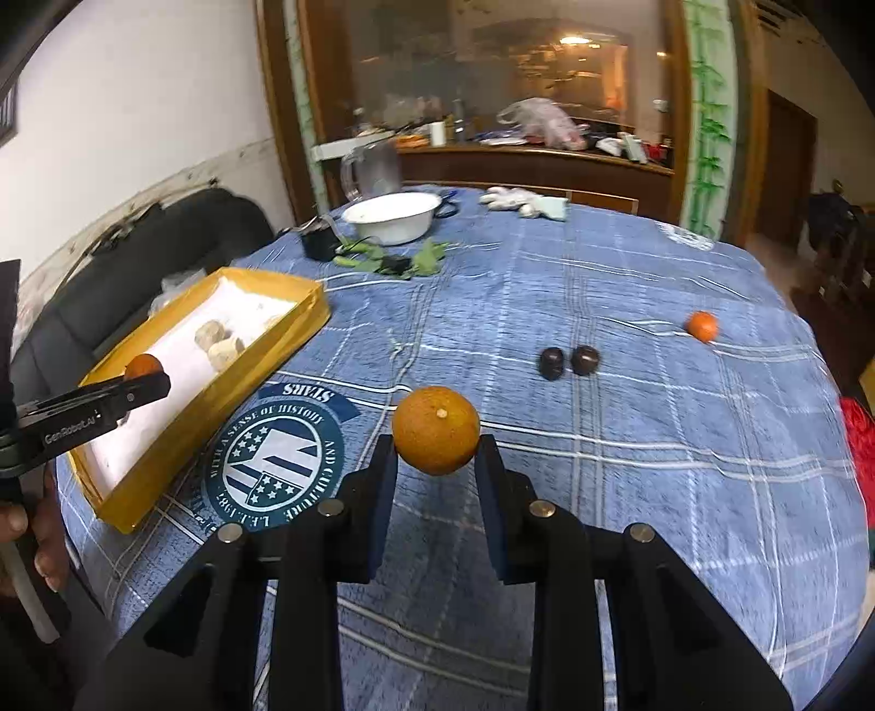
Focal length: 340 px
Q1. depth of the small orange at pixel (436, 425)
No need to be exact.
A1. about 108 mm

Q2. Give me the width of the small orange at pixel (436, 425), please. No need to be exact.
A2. about 30 mm

